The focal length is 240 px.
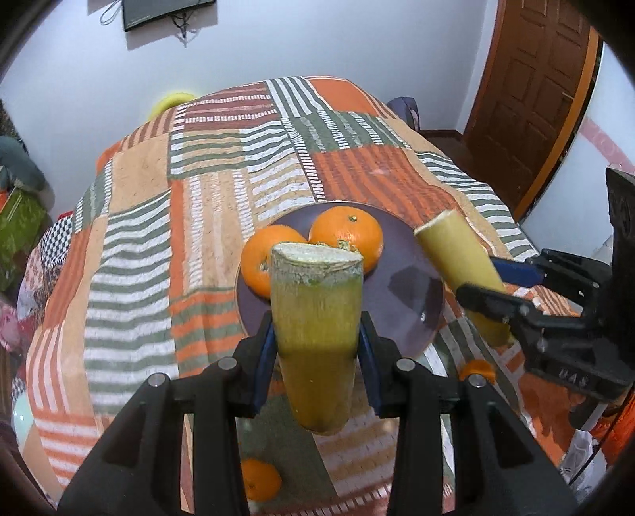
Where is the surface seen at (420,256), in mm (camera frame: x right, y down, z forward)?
(103, 0, 234)

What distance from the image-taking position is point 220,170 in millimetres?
325

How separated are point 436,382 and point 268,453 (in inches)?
6.24

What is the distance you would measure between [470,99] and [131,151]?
88.86 inches

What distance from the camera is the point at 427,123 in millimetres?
1591

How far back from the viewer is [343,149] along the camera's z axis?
356 mm

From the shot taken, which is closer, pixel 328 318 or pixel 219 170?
pixel 328 318

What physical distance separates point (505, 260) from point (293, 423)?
0.205m

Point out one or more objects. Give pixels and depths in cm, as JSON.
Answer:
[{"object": "round dark purple plate", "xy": [412, 294], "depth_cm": 22.0}, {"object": "plain orange", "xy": [346, 234], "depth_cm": 20.1}, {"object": "greenish-yellow cut cane stalk segment", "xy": [315, 337], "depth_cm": 8.8}]

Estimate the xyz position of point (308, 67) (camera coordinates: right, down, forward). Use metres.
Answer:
(-0.053, -0.962, 0.974)

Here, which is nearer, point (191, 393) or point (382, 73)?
point (191, 393)

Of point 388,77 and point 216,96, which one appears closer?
point 216,96

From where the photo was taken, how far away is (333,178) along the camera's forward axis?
33.0cm

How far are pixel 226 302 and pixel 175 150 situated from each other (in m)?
0.271

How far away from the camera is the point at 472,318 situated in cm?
14.6

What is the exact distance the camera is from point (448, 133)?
5.738ft

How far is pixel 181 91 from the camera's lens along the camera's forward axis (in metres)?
0.806

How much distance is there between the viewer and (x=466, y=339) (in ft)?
0.640
